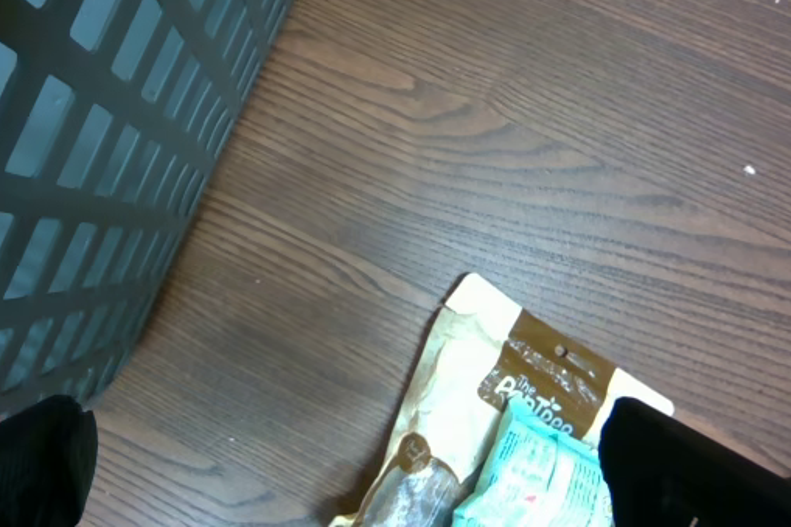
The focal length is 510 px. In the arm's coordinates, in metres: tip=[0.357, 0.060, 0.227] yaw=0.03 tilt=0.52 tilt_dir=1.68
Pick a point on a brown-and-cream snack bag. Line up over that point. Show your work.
Brown-and-cream snack bag: pixel (499, 356)
Where the gripper would land: (344, 323)
Error right in the picture ≈ 0.096 m
Error up in the picture ≈ -0.018 m
Picture right, in the arm's axes = (cos(yaw), sin(yaw)) = (cos(0.03), sin(0.03)) = (1.000, 0.030)
Picture up, in the arm's axes = (-sin(yaw), cos(yaw)) = (-0.030, 1.000)
Move = error right × picture right + error up × picture up = 0.096 × (1.000, 0.030) + (-0.018) × (-0.030, 1.000) = (0.097, -0.015) m
Goal = tip + move = (0.357, 0.060) + (0.097, -0.015) = (0.454, 0.045) m
Distance to move = √(0.097² + (-0.015)²) = 0.098 m
Already lined up (within 0.02 m)? 0.098 ≥ 0.02, so no
